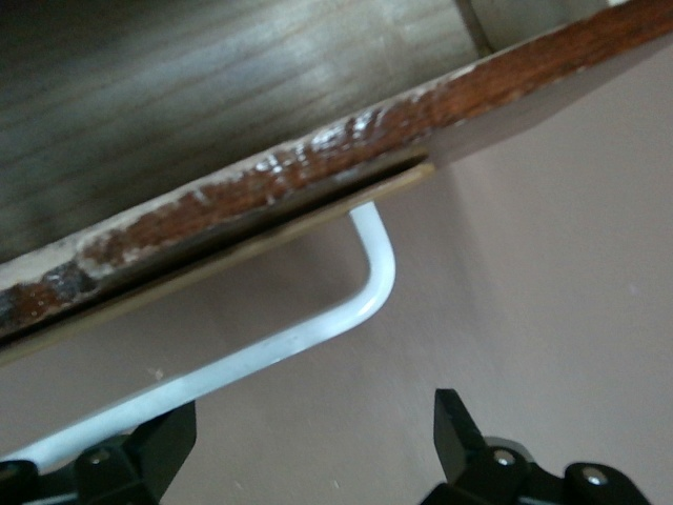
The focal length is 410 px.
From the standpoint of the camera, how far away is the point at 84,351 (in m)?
0.261

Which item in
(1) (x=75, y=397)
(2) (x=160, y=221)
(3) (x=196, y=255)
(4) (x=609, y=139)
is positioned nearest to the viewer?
(2) (x=160, y=221)

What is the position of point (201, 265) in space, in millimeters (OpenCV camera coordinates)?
(-40, 3, 119)

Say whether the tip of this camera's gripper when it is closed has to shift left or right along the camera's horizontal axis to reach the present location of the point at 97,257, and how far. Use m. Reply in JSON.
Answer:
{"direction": "left", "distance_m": 0.041}

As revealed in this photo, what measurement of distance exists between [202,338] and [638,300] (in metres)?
0.295

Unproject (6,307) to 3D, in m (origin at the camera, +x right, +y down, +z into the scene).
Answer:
(-0.071, 0.011, 0.086)

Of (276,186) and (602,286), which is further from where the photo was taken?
(602,286)

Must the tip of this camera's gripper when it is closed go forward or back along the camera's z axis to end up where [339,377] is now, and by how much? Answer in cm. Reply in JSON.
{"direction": "forward", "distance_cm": 10.2}

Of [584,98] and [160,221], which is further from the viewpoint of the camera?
[584,98]

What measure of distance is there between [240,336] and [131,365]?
0.072 metres

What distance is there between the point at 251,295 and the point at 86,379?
0.119m

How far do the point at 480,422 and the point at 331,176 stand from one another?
23.9 centimetres

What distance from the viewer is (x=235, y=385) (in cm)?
26.4

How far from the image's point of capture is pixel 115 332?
26.2 centimetres

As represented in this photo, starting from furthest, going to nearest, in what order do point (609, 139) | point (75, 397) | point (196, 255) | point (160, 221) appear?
1. point (609, 139)
2. point (75, 397)
3. point (196, 255)
4. point (160, 221)

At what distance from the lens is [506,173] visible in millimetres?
276

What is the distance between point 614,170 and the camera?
279 millimetres

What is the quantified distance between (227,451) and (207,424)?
0.022m

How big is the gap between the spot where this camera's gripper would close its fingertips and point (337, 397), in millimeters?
106

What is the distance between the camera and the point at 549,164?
278 mm

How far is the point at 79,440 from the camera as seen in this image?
0.370ft

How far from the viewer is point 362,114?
0.088 meters

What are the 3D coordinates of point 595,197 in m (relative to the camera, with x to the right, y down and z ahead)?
(0.176, -0.041, 0.278)

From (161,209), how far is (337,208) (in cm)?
5.1

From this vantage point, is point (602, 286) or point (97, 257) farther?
point (602, 286)

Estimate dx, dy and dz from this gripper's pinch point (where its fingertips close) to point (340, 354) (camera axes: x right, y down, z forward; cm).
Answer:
(1.1, 0.1, 10.3)

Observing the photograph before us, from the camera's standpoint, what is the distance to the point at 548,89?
100mm
